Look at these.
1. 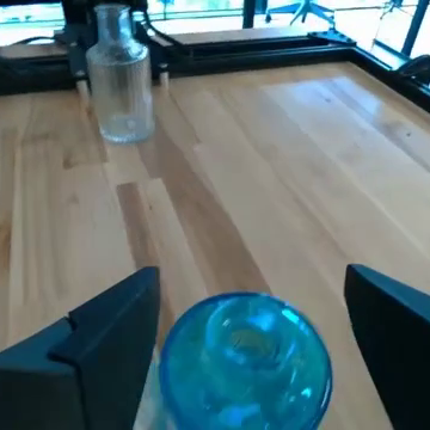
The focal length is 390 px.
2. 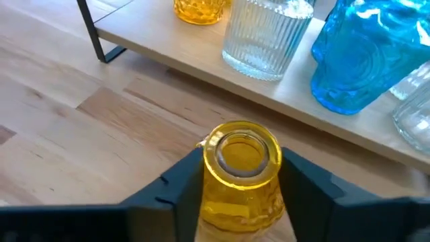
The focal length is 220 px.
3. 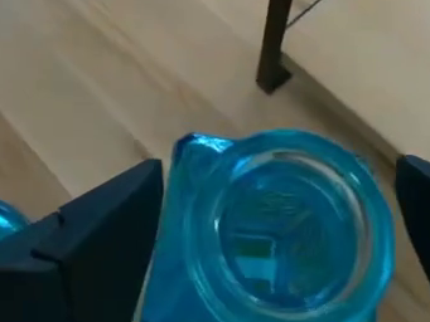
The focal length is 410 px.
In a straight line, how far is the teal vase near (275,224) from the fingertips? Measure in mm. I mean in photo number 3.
17 mm
